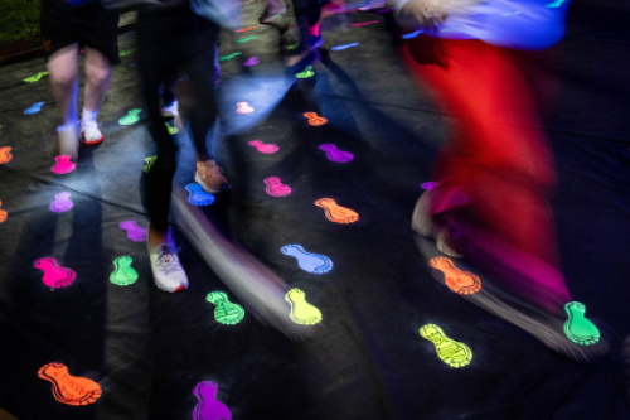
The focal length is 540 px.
Q1. The pink glowing object located at <54, 273>: how wide? Reply in plain English.
A1. A gripper closing on the pink glowing object located at <54, 273> needs an opening of about 0.08 meters.

Q2. Which sits closer to the camera, the green footprint decal located at <447, 347> or the athletic shoe located at <166, 266>, in this frame? Reply in plain English.
A2. Between the green footprint decal located at <447, 347> and the athletic shoe located at <166, 266>, the one more in the foreground is the green footprint decal.

Q3. What gripper opening do I need for the athletic shoe located at <166, 266>? Reply in plain English.
A3. The athletic shoe located at <166, 266> is approximately 0.10 meters in width.

